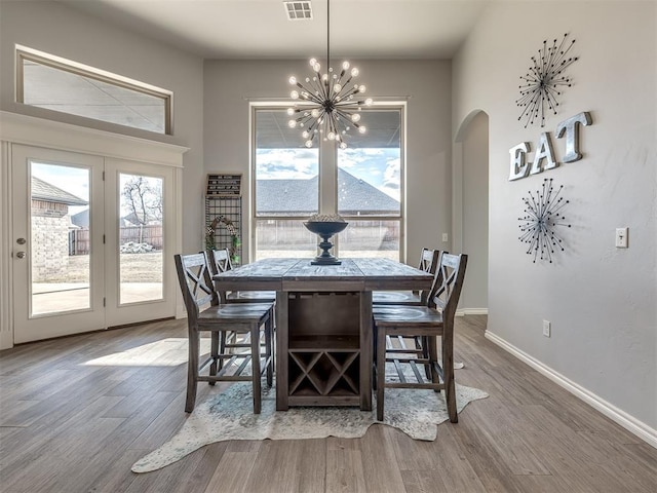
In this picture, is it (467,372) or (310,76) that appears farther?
(310,76)

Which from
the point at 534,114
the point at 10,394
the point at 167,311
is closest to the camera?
the point at 10,394

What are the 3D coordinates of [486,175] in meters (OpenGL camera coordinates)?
(2.13, 0.97, -4.79)

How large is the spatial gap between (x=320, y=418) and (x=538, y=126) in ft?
9.13

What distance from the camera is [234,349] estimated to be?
3.28m

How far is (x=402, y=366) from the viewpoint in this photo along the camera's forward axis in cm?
292

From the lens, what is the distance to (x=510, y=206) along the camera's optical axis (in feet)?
11.1

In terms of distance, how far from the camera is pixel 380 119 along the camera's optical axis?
4.99 m

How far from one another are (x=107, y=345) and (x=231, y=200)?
2.28 metres

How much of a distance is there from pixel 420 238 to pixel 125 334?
383 centimetres

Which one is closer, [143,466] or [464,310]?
[143,466]

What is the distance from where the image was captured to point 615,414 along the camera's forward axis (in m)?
2.07

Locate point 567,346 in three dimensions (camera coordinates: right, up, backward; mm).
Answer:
(1721, -722, -2551)

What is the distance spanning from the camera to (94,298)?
4051mm

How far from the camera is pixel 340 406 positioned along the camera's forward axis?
85.9 inches

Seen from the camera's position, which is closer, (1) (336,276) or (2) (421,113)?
(1) (336,276)

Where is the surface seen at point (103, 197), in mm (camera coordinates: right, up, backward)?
(-2608, 564, -4094)

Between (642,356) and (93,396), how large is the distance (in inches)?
133

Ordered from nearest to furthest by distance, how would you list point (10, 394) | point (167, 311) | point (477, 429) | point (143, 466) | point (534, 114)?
point (143, 466) < point (477, 429) < point (10, 394) < point (534, 114) < point (167, 311)

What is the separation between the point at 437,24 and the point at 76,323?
5.31 metres

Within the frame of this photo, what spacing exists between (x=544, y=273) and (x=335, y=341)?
6.01ft

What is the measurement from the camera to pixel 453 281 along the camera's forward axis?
88.8 inches

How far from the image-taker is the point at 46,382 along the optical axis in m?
2.66
